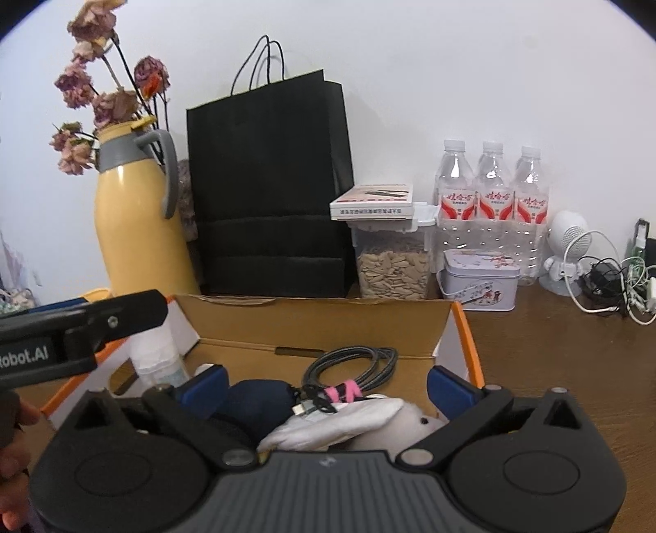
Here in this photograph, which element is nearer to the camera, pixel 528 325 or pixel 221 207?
pixel 528 325

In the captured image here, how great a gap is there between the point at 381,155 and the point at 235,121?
0.23m

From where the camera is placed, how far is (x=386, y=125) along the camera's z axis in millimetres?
427

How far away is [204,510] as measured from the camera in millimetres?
39

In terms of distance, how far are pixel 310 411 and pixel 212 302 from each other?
0.20m

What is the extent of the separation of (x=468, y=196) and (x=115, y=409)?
460 mm

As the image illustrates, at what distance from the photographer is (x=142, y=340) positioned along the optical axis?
0.771ft

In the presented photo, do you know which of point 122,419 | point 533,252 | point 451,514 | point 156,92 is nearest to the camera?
point 451,514

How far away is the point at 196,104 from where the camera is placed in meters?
0.48

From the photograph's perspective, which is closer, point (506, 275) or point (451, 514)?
point (451, 514)

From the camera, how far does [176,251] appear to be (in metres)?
0.40

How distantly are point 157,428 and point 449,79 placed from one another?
531mm

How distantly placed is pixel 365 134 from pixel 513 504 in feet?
1.65

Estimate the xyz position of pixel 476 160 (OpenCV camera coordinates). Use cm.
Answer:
(23.2, -21.2, 40.6)

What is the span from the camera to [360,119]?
433 mm

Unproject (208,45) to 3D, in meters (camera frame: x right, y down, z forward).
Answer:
(-0.238, -0.493, 0.414)

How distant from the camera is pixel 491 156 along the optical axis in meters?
0.38

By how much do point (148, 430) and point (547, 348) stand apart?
0.38 meters

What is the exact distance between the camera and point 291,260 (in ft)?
1.47

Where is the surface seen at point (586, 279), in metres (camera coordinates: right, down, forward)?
(0.438, -0.027, 0.382)

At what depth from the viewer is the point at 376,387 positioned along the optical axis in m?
0.28

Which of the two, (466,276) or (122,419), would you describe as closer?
(122,419)

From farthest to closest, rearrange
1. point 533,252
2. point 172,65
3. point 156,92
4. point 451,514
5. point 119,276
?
point 172,65, point 533,252, point 119,276, point 156,92, point 451,514
